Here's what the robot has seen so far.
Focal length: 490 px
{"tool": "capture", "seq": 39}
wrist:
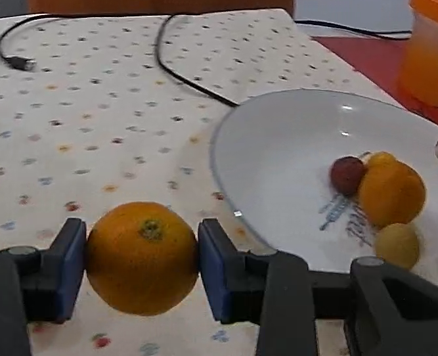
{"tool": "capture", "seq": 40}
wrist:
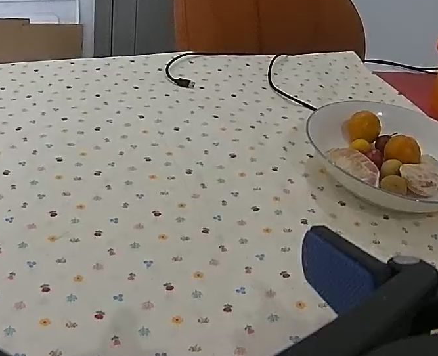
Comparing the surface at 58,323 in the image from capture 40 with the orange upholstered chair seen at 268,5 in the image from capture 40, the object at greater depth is the orange upholstered chair seen at 268,5 in the image from capture 40.
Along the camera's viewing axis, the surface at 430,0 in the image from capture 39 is forty-three centimetres out.
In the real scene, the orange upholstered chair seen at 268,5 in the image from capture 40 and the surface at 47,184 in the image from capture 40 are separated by sixty-eight centimetres, point to point.
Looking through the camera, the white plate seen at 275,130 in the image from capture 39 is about thirty-three centimetres away.
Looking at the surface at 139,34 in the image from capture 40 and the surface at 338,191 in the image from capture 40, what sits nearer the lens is the surface at 338,191 in the image from capture 40.
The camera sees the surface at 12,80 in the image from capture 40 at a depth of sixty-one centimetres.
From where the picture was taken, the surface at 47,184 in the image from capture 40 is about forty-three centimetres away.
